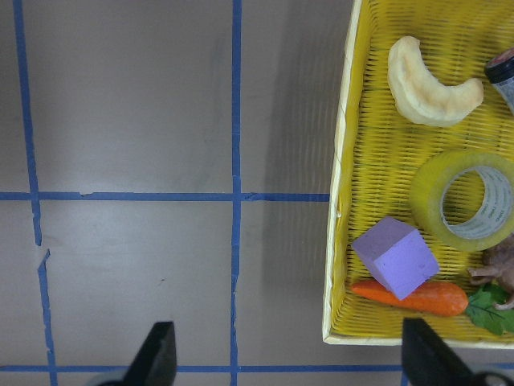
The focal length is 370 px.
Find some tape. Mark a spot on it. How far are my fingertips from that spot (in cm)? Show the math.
Where the fingertips would meet: at (286, 327), depth ≈ 16.0 cm
Tape: at (491, 224), depth ≈ 42.6 cm
Ahead = object depth − fingertip depth = 42.6 − 16.0 = 26.6 cm
Right of the fingertips ≈ 25.5 cm
Down from the fingertips ≈ -2.1 cm
Straight-line distance = √(ahead² + right² + down²) = √(26.6² + 25.5² + (-2.1)²) = 36.9 cm
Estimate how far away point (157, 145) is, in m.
0.444
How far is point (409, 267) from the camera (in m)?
0.404
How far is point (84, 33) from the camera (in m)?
0.416
